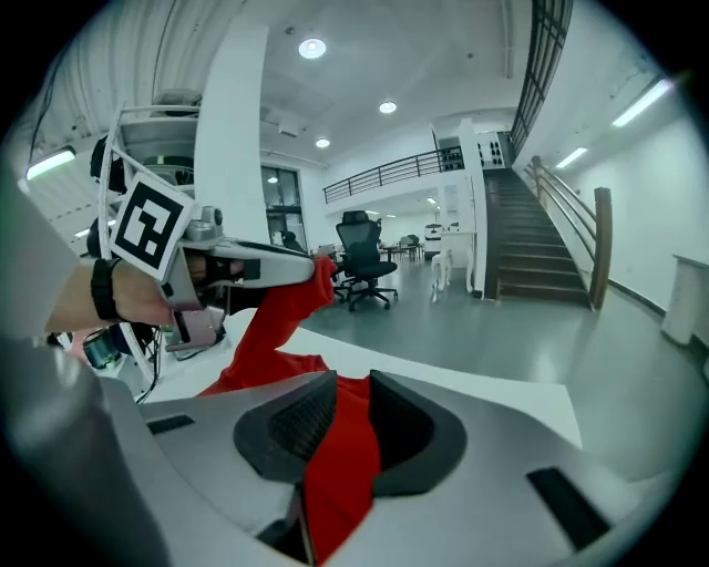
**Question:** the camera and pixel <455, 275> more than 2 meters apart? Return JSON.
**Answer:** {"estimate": true}

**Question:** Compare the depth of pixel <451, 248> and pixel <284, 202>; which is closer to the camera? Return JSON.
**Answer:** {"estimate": "pixel <451, 248>"}

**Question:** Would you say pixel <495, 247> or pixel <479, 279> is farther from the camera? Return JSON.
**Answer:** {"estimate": "pixel <479, 279>"}

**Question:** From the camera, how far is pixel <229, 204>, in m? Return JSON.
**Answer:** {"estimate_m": 0.52}

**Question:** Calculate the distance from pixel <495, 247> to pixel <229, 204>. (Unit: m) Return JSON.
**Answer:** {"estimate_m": 2.20}

